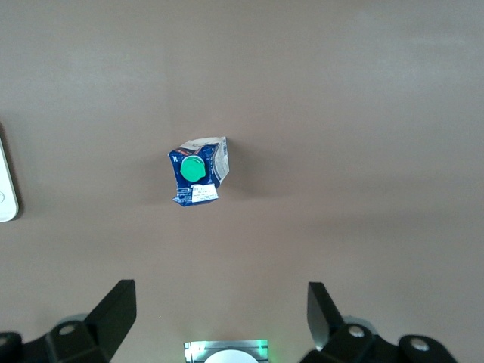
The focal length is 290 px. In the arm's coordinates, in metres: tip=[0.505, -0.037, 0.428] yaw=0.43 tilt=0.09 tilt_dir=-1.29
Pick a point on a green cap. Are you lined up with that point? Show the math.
Green cap: at (192, 170)
Going straight down, the gripper lands at: (239, 168)
Error right in the picture ≈ -0.057 m
Error up in the picture ≈ 0.029 m
Picture right, in the arm's axes = (cos(yaw), sin(yaw)) = (cos(0.43), sin(0.43)) = (0.909, 0.417)
Picture up, in the arm's axes = (-sin(yaw), cos(yaw)) = (-0.417, 0.909)
Move = error right × picture right + error up × picture up = -0.057 × (0.909, 0.417) + 0.029 × (-0.417, 0.909) = (-0.064, 0.003) m
Goal = tip + move = (0.505, -0.037) + (-0.064, 0.003) = (0.441, -0.034) m
Distance to move = √((-0.064)² + 0.003²) = 0.064 m
Lined up (within 0.02 m)? 0.064 ≥ 0.02, so no
